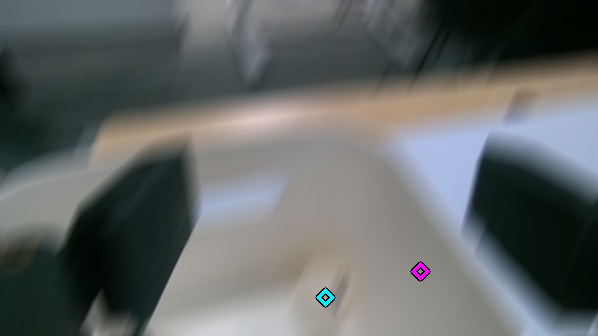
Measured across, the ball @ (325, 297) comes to 0.04 m.
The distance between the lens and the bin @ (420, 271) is 0.18 m.
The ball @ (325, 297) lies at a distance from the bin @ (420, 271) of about 0.11 m.
